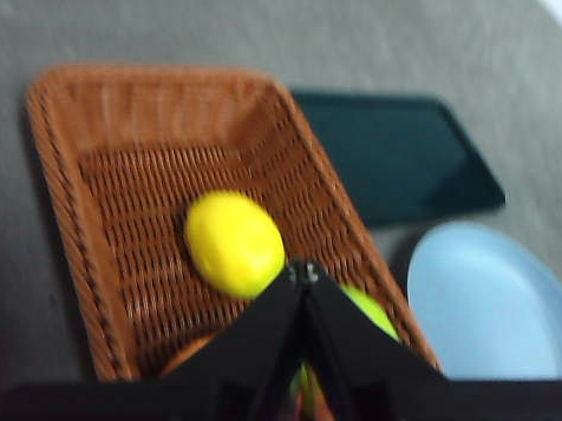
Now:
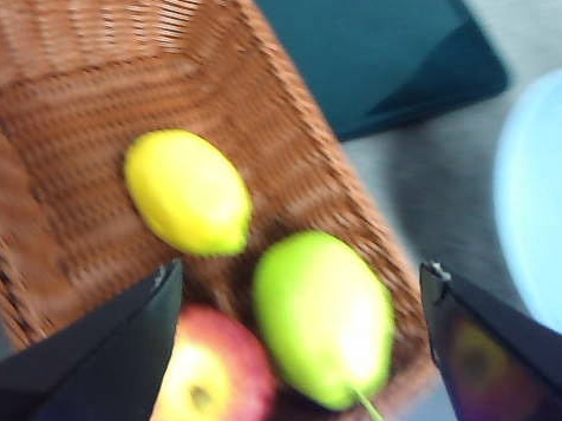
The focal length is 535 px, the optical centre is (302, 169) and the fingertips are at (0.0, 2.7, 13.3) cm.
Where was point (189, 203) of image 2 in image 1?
[241, 248]
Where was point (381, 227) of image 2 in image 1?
[397, 291]
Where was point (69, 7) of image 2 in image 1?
[155, 98]
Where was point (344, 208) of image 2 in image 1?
[365, 273]
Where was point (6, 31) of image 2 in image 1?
[105, 110]
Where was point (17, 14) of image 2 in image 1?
[116, 98]
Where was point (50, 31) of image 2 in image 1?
[136, 114]
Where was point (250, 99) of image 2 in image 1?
[289, 182]
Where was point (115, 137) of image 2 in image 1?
[174, 199]
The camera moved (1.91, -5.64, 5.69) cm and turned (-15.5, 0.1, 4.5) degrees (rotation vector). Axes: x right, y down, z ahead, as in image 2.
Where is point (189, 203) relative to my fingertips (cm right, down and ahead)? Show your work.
Same point in image 1: (241, 248)
Lens distortion: small
Corrected for the turn = (241, 248) rotated by (15.5, -0.1, -4.5) degrees = (241, 107)
Shift in y = 107 − 203 = -96 px
Pixels from centre = 107 − 169 = -62 px
Depth = (focal length × move down − pixels from centre × move ahead) ÷ shift = (535 × (-5.64) − (-62) × 5.69) ÷ (-96) = (-3017.4 − (-352.78)) ÷ (-96) = -2664.62 ÷ (-96) = 27.8 cm
Right of the camera = (x − centre x) × depth ÷ focal length = (189 − 302) × 27.8 ÷ 535 = -5.9 cm
Down from the camera = (y − centre y) × depth ÷ focal length = (203 − 169) × 27.8 ÷ 535 = 1.8 cm
From the fingertips = (right, down, depth) − fingertips = (-5.9, 1.8, 27.8) − (0.0, 2.7, 13.3) = (-5.9, -0.9, 14.5) cm
Between the fingers? no
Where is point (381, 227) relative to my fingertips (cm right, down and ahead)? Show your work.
Same point in image 1: (397, 291)
Lens distortion: small
Corrected for the turn = (397, 291) rotated by (15.5, -0.1, -4.5) degrees = (397, 137)
Shift in y = 137 − 227 = -90 px
Pixels from centre = 137 − 169 = -32 px
Depth = (focal length × move down − pixels from centre × move ahead) ÷ shift = (535 × (-5.64) − (-32) × 5.69) ÷ (-90) = (-3017.4 − (-182.08)) ÷ (-90) = -2835.32 ÷ (-90) = 31.5 cm
Right of the camera = (x − centre x) × depth ÷ focal length = (381 − 302) × 31.5 ÷ 535 = 4.7 cm
Down from the camera = (y − centre y) × depth ÷ focal length = (227 − 169) × 31.5 ÷ 535 = 3.4 cm
From the fingertips = (right, down, depth) − fingertips = (4.7, 3.4, 31.5) − (0.0, 2.7, 13.3) = (4.7, 0.7, 18.2) cm
Between the fingers? no
